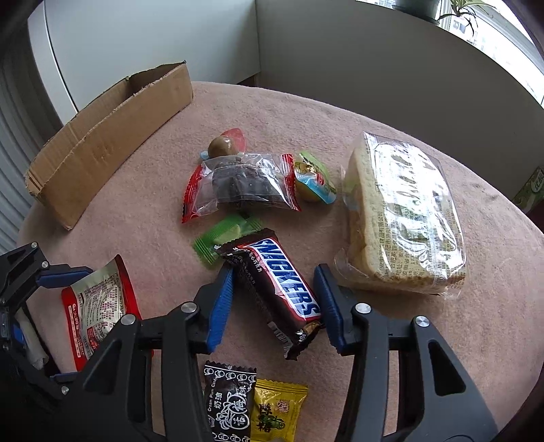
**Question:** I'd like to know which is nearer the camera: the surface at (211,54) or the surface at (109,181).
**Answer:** the surface at (109,181)

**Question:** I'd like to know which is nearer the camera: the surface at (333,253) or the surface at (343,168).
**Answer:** the surface at (333,253)

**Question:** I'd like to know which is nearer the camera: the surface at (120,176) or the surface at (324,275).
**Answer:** the surface at (324,275)

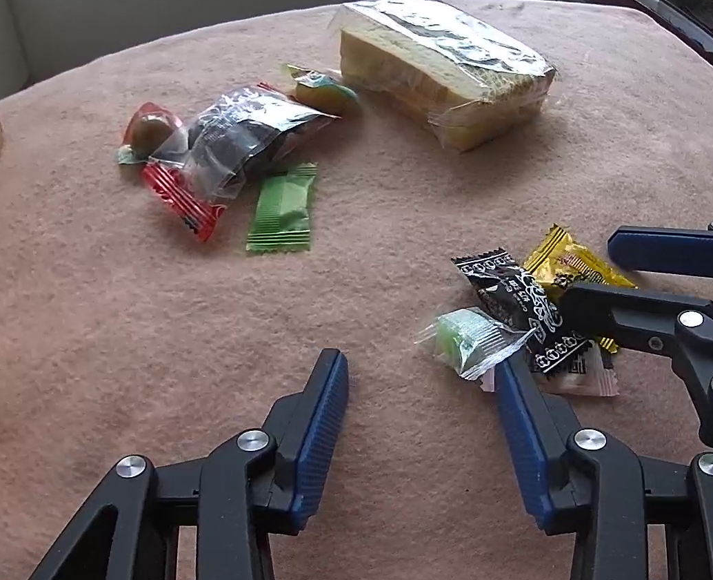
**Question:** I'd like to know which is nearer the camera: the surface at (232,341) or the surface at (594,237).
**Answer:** the surface at (232,341)

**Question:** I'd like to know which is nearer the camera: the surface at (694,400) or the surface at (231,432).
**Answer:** the surface at (694,400)

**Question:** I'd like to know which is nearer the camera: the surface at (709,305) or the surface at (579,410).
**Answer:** the surface at (709,305)

